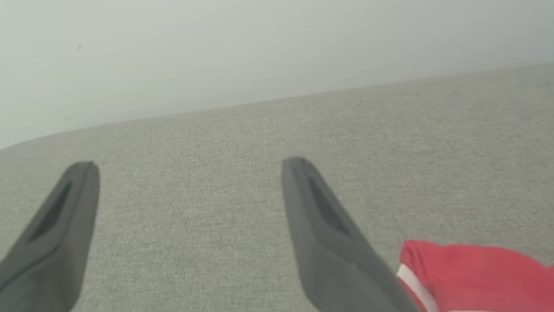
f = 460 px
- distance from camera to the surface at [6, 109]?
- 72.1 cm.
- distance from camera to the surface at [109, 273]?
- 28.5 cm.
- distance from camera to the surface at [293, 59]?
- 65.4 cm.
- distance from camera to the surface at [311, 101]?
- 46.9 cm.
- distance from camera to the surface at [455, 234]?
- 27.6 cm.
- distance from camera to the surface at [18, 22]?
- 64.0 cm.
